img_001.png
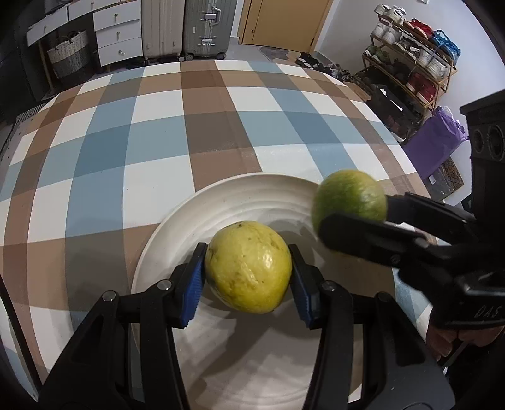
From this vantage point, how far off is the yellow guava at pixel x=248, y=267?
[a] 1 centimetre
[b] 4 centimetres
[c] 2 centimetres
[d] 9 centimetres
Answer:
d
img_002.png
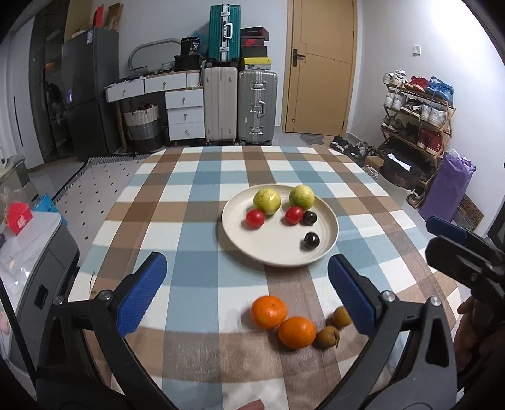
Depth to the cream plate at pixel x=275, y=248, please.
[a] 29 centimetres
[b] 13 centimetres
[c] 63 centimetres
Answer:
a
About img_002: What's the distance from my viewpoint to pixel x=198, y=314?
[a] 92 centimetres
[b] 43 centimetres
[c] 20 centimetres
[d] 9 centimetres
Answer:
c
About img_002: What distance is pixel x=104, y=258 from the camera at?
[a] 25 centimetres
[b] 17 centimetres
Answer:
a
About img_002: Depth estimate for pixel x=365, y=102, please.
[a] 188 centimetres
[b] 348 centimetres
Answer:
a
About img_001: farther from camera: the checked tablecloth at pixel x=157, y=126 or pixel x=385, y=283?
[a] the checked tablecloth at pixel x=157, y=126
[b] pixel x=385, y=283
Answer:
a
